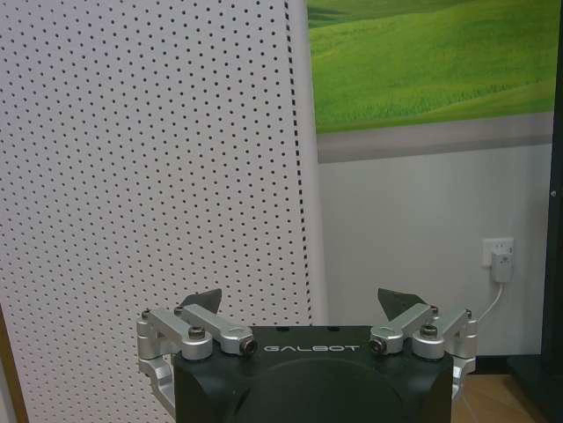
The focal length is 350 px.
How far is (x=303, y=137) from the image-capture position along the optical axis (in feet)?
1.601

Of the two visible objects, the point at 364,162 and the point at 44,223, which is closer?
the point at 44,223

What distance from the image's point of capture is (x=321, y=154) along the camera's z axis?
1.002 m

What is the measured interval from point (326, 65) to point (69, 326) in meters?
0.856

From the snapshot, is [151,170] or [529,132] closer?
[151,170]

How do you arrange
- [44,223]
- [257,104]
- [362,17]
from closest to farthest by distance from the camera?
[257,104] → [44,223] → [362,17]

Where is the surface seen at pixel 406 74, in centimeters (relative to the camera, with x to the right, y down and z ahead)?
(33.7, -38.8, 93.6)

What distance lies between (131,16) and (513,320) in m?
1.217

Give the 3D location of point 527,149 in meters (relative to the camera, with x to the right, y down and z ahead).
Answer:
(0.670, -0.186, 0.940)

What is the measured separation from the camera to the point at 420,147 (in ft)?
3.179

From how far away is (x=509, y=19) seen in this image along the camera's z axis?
88.3cm

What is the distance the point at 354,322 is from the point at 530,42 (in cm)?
90.4

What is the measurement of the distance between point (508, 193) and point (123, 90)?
3.260 feet

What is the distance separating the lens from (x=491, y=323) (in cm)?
104.6

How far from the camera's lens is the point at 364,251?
1.045 m

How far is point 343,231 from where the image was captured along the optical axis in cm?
104.0

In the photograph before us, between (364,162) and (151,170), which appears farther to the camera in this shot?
(364,162)

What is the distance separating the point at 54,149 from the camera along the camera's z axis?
513 millimetres

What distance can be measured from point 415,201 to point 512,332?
508 millimetres

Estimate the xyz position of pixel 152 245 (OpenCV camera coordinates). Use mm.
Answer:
(-199, 43, 529)

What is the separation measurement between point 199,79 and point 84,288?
0.375 metres

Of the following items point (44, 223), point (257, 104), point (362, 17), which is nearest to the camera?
point (257, 104)

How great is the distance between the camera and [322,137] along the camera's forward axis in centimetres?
98.0
